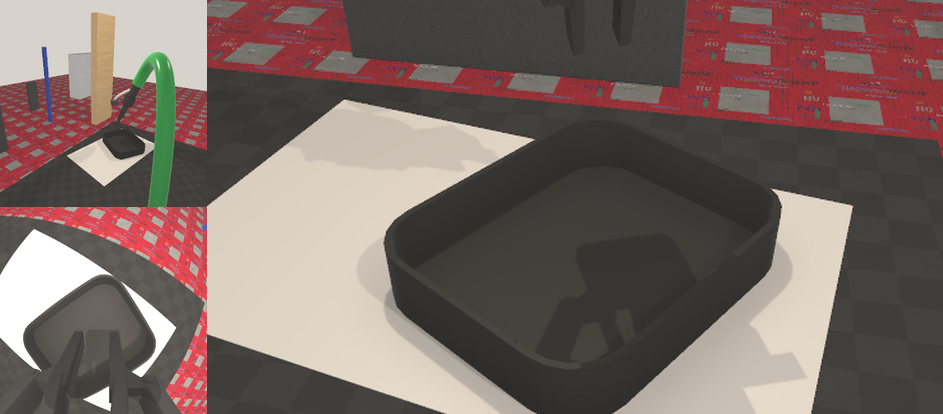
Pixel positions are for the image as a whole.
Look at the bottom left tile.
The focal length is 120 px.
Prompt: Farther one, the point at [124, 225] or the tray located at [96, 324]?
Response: The point at [124, 225] is the more distant one.

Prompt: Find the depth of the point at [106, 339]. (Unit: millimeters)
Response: Roughly 252 millimeters.

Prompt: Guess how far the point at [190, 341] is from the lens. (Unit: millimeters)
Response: Depth: 271 millimeters.

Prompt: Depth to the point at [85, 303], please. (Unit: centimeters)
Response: Maybe 25.0 centimeters.

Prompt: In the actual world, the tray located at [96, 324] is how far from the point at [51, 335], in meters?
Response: ~0.102 meters

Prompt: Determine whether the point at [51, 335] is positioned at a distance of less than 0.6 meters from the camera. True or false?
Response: True

